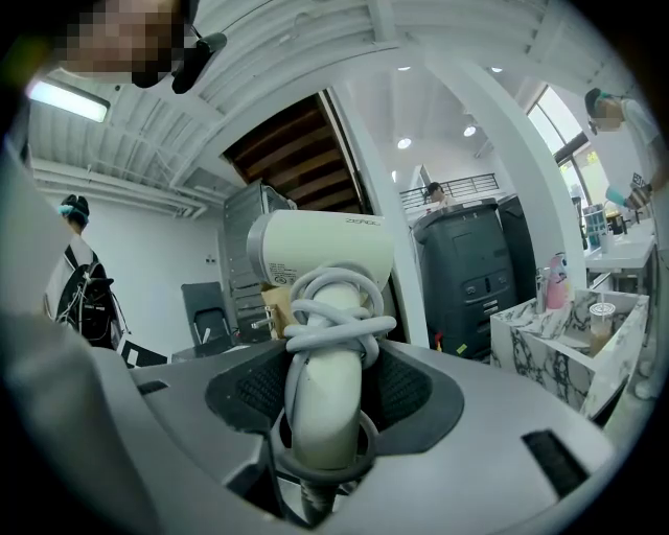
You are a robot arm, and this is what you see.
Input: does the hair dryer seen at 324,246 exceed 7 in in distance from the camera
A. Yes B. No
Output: B.
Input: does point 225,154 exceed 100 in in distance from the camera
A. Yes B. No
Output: B.
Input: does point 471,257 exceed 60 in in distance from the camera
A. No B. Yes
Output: A.
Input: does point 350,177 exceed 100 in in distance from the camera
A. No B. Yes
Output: A.
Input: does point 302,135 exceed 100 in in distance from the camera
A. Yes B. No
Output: B.
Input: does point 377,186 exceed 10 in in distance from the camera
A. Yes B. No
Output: A.
